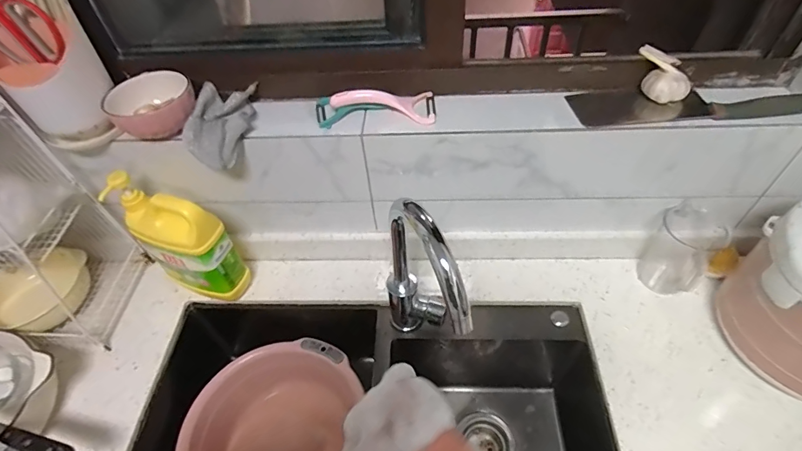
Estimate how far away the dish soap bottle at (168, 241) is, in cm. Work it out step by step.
Edge pixels: (119, 169), (239, 298)
Real span ~ 27.6 cm
Span in the image = sqrt((239 - 119)**2 + (298 - 169)**2) = 176 px
Focal length ~ 430 px
Depth = focal length * real span / span in the image = 430 * 27.6 / 176 = 67.4 cm
